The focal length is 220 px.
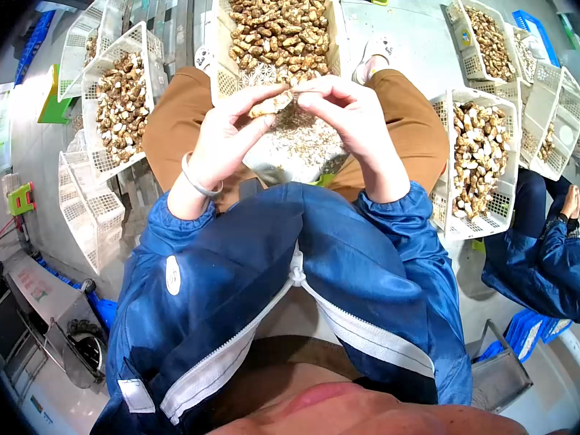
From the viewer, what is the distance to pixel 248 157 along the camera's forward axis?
847 millimetres

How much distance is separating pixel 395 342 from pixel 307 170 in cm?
78.8

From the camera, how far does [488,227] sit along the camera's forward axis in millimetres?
554

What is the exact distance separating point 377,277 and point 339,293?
0.141 ft

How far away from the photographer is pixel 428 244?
0.29 meters

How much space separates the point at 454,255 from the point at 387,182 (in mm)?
1020

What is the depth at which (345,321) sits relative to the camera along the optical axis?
4.20 inches

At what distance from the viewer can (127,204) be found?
0.73m

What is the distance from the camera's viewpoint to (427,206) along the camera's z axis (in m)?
0.27

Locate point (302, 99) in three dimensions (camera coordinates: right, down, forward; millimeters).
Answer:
(13, -134, 228)

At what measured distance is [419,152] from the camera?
15.22 inches

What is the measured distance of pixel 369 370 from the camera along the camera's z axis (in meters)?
0.09

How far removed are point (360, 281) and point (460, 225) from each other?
0.69 m

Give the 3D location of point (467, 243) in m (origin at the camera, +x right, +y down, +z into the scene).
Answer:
(0.942, 0.142, 0.903)

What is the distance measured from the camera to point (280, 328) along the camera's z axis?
15.0 cm

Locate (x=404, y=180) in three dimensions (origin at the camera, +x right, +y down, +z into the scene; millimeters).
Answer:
(150, -49, 263)
